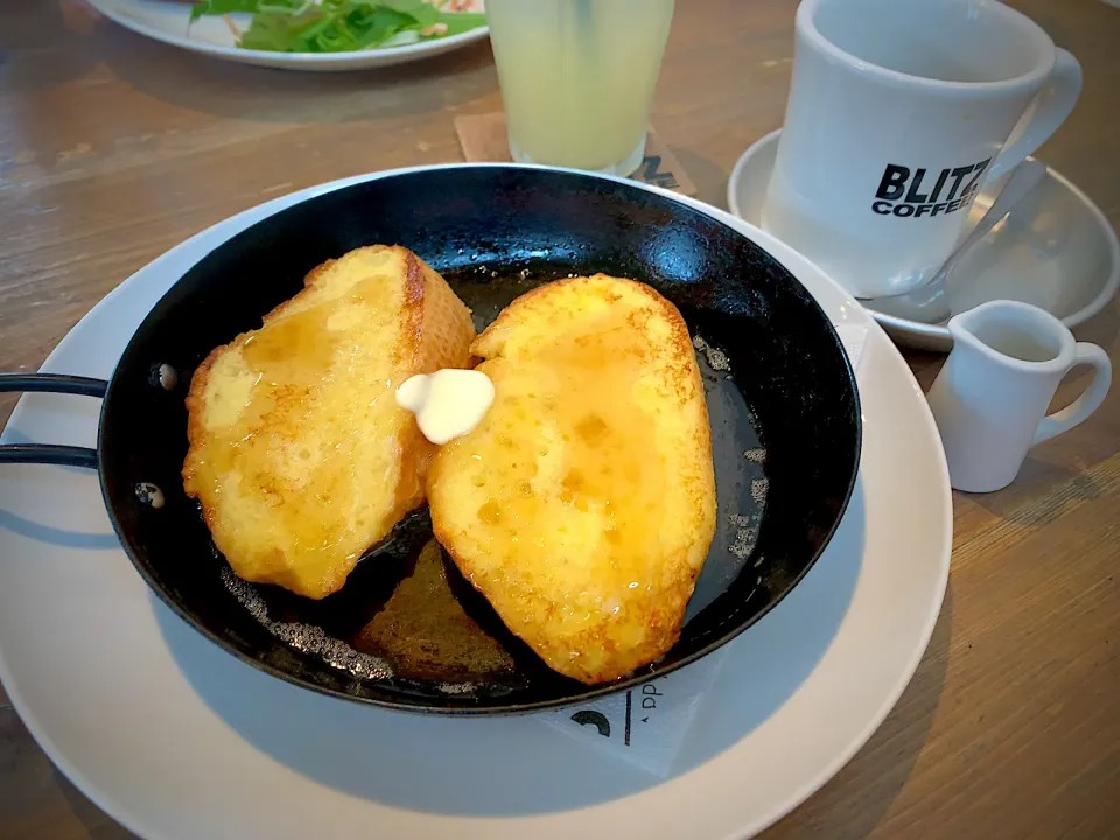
Operator: Based on this photo, what's the distance between the small white creamer pitcher at (1007, 390) and the golden french toast at (585, 477)?
Robot: 12.5 cm
Operator: Distance of the butter pat from the lens?
Robot: 28.1 cm
Operator: What is the distance between the camera and the spot at pixel (908, 44)?
Robot: 33.0 cm
Operator: i need the depth for the golden french toast at (585, 477)
Robot: 25.9 cm
Operator: What's the camera depth reading for the small white creamer pitcher?
Robot: 27.7 cm
